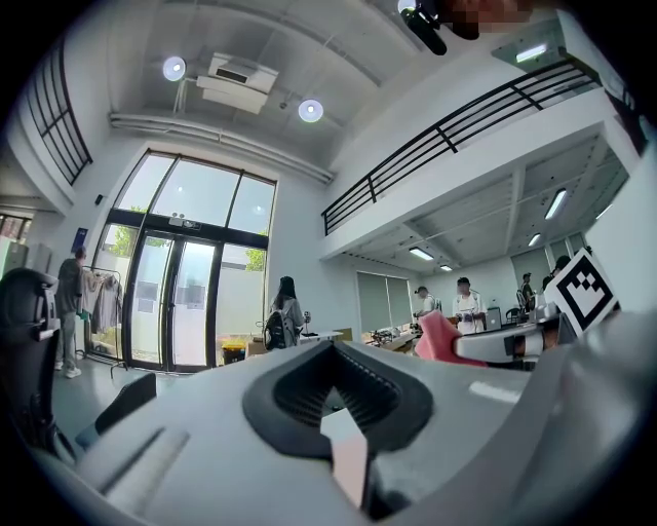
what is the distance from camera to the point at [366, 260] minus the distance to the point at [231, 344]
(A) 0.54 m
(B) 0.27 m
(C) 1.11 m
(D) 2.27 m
(D) 2.27 m
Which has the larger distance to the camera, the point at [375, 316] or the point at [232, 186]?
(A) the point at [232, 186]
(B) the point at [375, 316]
(B) the point at [375, 316]
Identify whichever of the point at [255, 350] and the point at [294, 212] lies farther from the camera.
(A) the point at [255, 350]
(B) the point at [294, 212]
(B) the point at [294, 212]
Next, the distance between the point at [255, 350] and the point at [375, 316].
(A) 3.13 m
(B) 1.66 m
(A) 3.13 m
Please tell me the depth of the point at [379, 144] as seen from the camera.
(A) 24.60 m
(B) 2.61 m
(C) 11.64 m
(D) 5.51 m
(B) 2.61 m
